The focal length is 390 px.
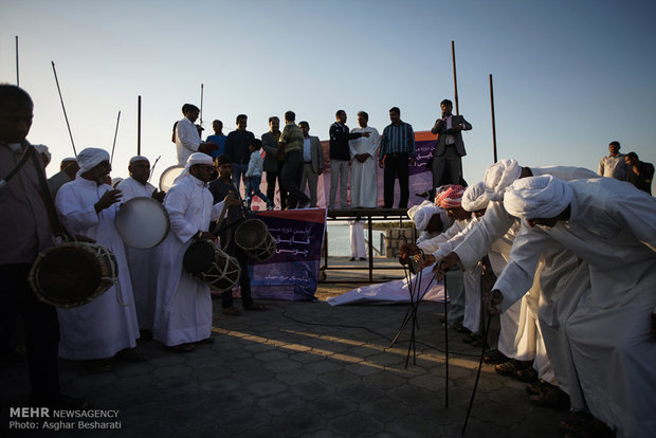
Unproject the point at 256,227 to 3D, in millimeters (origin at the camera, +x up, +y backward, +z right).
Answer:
(-120, -5156, -954)

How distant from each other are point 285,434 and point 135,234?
2.28 metres

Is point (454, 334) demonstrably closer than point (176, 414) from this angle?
No

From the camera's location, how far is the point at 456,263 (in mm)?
3213

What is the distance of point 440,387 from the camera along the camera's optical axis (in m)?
2.96

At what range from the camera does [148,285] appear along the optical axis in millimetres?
4562

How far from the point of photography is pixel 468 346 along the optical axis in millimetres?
4008

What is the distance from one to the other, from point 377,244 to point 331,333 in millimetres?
22658

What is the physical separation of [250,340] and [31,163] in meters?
2.69

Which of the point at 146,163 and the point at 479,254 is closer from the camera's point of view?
the point at 479,254

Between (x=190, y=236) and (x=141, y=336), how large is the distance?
1.44 m

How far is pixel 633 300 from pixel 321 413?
1.96 m

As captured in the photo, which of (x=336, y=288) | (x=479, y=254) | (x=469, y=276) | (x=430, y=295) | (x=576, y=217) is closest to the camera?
(x=576, y=217)

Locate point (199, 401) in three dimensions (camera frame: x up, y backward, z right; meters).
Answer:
(-1.30, -2.74, -0.91)

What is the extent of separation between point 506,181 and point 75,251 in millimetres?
3169

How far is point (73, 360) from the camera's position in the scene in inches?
145

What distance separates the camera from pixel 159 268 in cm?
417

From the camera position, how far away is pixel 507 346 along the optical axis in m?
3.33

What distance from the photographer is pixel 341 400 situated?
2758mm

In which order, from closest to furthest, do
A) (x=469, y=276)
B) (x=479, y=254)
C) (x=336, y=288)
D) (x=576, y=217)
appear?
(x=576, y=217)
(x=479, y=254)
(x=469, y=276)
(x=336, y=288)

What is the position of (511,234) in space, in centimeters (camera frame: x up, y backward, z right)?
(-13, -335, 159)

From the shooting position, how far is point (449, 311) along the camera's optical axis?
5238 millimetres

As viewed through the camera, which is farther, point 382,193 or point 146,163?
point 382,193
